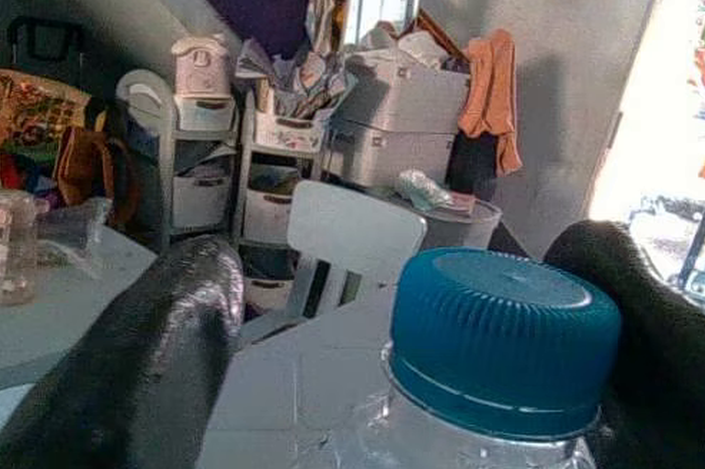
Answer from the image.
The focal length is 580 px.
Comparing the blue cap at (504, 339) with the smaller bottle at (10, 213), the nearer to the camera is the blue cap.
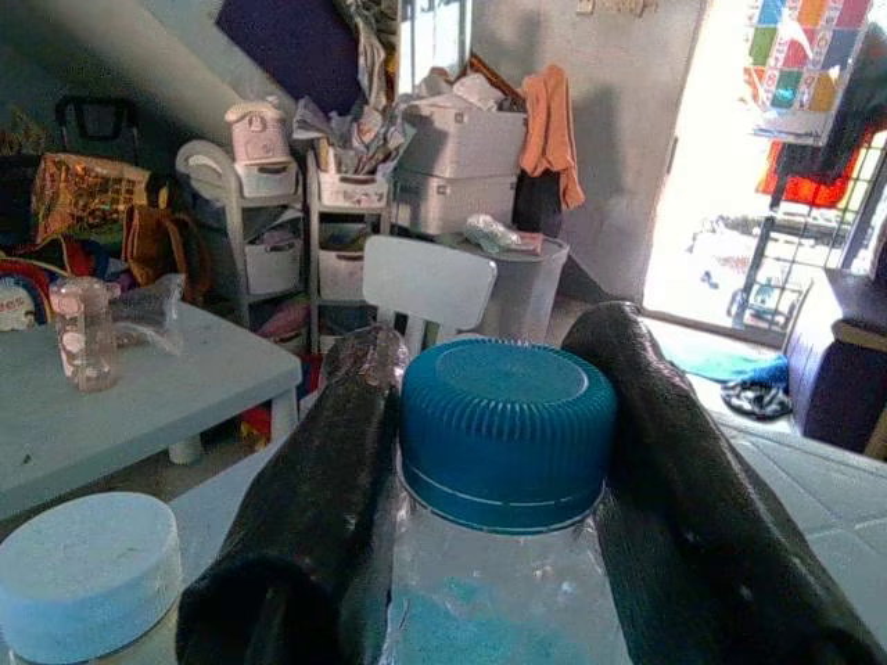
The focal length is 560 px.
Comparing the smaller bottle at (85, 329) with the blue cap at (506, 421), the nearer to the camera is the blue cap.
